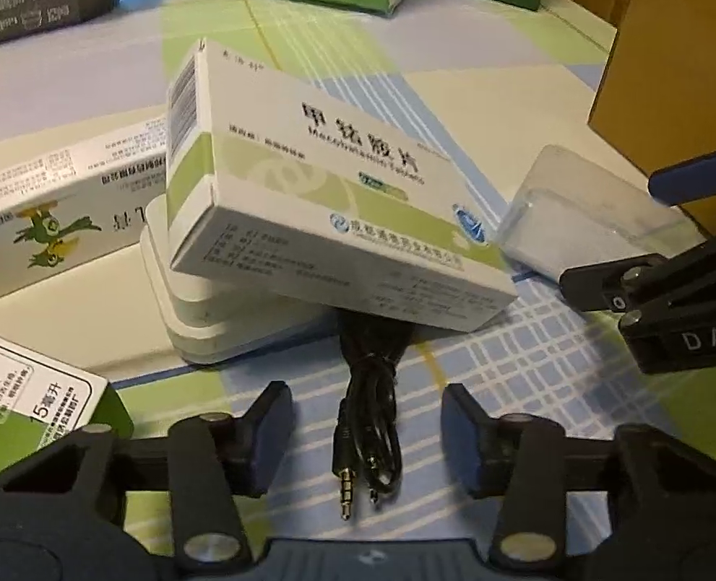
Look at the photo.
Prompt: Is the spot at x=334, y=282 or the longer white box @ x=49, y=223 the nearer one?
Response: The spot at x=334, y=282.

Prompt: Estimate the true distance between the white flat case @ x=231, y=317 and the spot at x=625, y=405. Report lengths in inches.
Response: 5.7 inches.

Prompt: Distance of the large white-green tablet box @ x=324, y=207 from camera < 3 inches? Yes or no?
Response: No.

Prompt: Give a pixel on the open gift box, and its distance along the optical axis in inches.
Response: This photo doesn't show any open gift box.

